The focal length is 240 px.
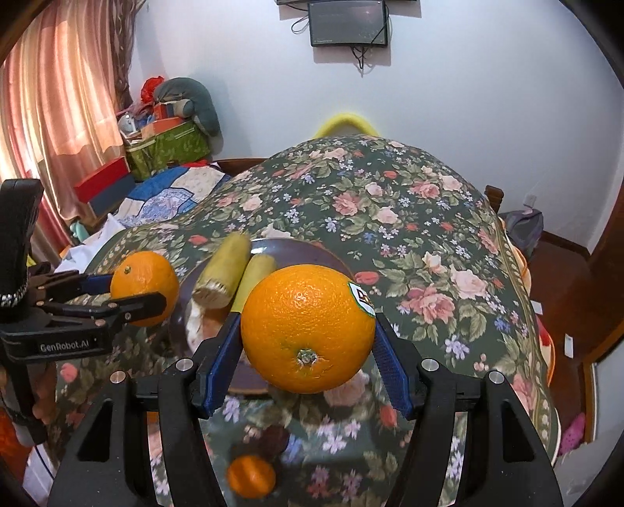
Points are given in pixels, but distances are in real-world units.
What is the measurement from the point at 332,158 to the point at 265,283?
1.403 feet

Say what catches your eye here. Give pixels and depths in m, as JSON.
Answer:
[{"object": "plate", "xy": [312, 250], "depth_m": 0.283}]

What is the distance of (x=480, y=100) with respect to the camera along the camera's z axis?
80.4cm

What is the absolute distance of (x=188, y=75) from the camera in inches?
47.22

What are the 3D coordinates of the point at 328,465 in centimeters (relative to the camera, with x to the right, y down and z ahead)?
(1.7, 14.7, 12.4)

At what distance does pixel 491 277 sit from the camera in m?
0.255

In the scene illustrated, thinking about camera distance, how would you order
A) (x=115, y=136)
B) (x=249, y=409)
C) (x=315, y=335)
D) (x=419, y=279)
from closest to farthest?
(x=315, y=335)
(x=249, y=409)
(x=419, y=279)
(x=115, y=136)

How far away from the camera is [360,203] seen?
387 mm

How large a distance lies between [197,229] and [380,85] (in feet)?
3.968

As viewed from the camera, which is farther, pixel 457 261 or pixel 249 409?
pixel 457 261

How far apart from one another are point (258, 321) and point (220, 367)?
2.5 cm

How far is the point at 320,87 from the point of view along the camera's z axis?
43.34 inches

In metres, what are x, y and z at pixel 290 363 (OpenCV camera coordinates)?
(-0.006, 0.042, 0.090)

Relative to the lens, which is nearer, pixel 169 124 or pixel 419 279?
pixel 419 279

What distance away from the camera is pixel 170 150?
4.047 ft

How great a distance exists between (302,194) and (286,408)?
344mm

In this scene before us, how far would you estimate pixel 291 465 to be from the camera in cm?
12.5

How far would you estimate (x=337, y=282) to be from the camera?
0.325 ft
